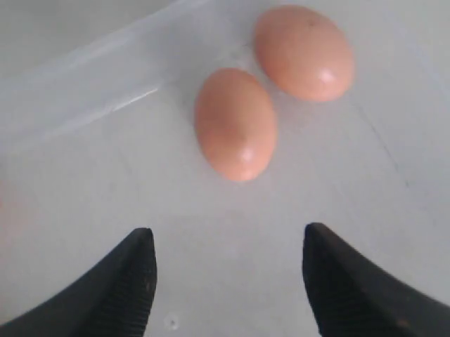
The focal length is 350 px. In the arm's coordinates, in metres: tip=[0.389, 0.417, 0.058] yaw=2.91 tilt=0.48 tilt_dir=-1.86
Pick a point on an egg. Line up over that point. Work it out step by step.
Egg: pixel (235, 114)
Going straight down, the gripper lands at: (219, 230)
Error right in the picture ~ 0.005 m
Error up in the picture ~ 0.060 m
Picture right, in the arm's axes = (cos(yaw), sin(yaw)) = (cos(2.91), sin(2.91)) = (-0.973, 0.230)
Picture up, in the arm's axes = (-sin(yaw), cos(yaw)) = (-0.230, -0.973)
Move = error right * picture right + error up * picture up = 0.005 * (-0.973, 0.230) + 0.060 * (-0.230, -0.973) = (-0.019, -0.057) m
New position = tip + move = (0.389, 0.417) + (-0.019, -0.057) = (0.370, 0.360) m
Length of the move = sqrt((-0.019)**2 + (-0.057)**2) = 0.060 m
Lined up before moving (within 0.02 m)? 0.060 >= 0.02, so no
